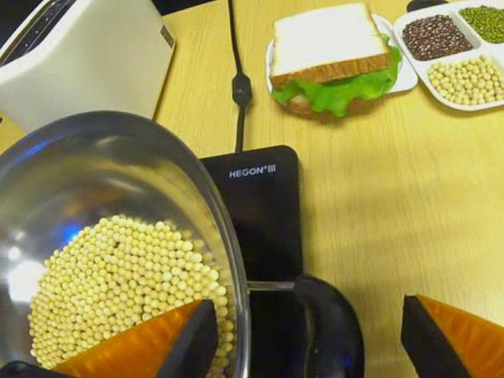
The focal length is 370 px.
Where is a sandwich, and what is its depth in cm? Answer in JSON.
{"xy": [335, 61], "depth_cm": 29.2}
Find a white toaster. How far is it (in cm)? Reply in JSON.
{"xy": [79, 61], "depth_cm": 26.9}
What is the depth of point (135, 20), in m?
0.365
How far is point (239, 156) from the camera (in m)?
0.259
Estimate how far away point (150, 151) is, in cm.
19.0
